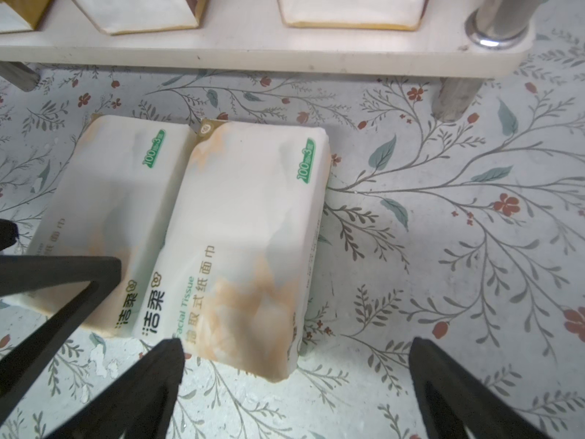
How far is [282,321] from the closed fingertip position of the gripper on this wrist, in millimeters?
30

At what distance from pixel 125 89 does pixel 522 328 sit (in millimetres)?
402

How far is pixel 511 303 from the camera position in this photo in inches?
6.17

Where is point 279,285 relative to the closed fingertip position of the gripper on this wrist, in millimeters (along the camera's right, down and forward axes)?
(-9, -17, 34)

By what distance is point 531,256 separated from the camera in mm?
161

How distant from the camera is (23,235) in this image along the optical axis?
0.24 m

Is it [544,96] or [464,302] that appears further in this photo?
[544,96]

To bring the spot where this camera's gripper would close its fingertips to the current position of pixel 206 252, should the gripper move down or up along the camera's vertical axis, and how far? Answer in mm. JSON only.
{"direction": "up", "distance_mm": 32}

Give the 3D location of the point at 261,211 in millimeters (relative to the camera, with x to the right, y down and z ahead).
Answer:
(-18, -4, 140)

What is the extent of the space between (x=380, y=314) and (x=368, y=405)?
0.171 feet

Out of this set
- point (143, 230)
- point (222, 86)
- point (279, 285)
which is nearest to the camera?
point (279, 285)

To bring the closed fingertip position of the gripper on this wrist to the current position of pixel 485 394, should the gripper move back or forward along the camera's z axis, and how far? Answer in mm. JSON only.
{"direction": "back", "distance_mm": 29}

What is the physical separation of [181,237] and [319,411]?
0.14 meters

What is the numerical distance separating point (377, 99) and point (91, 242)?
0.24 meters

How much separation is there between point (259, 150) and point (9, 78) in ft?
1.15

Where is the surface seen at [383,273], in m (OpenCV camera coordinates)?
(0.065, 0.036, 0.176)

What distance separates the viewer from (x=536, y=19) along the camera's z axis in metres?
0.21

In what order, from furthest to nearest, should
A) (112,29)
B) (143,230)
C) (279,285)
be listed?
1. (112,29)
2. (143,230)
3. (279,285)

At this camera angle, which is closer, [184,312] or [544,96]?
[184,312]

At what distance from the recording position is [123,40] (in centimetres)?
19.0

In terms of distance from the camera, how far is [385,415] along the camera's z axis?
15.3 cm

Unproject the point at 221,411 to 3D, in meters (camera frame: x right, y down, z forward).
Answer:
(-0.048, 0.122, 0.170)

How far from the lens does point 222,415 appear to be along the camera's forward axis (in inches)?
6.67

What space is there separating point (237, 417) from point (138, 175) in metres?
0.17

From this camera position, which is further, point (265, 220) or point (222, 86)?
point (222, 86)

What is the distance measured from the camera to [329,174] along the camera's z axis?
20.3 cm

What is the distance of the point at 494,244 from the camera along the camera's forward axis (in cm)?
16.7
